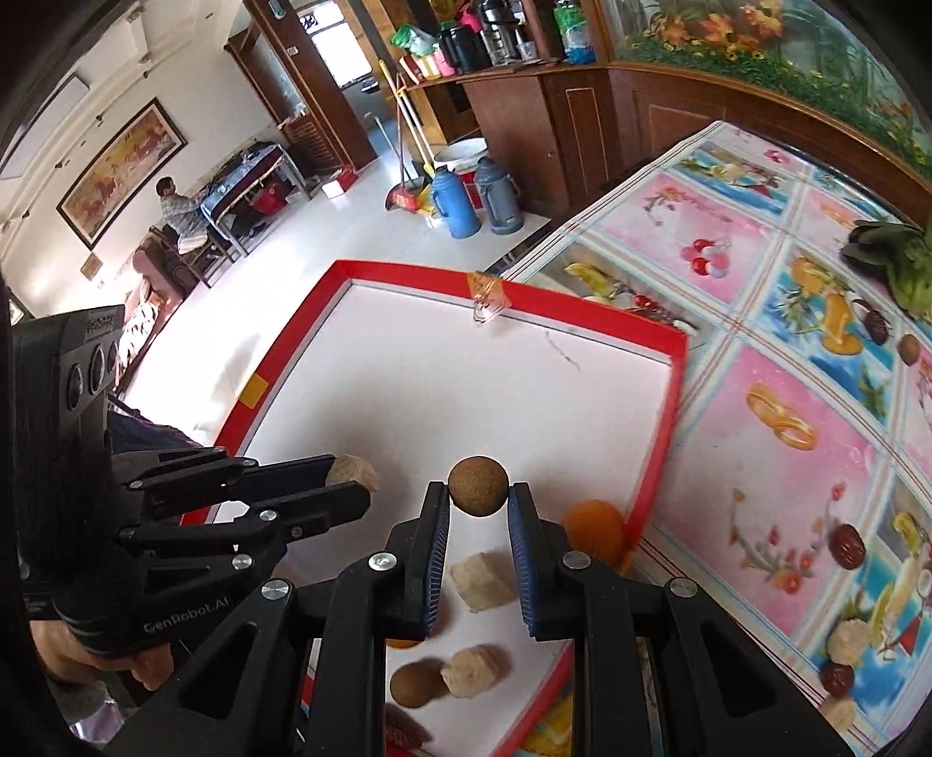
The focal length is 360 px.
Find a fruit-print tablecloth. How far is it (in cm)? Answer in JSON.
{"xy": [776, 374], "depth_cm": 16.1}
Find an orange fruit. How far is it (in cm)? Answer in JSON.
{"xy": [595, 526], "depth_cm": 13.1}
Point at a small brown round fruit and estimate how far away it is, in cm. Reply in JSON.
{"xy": [477, 485], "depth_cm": 11.4}
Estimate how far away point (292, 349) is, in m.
0.25
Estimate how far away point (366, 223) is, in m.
2.09
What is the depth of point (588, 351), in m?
0.20
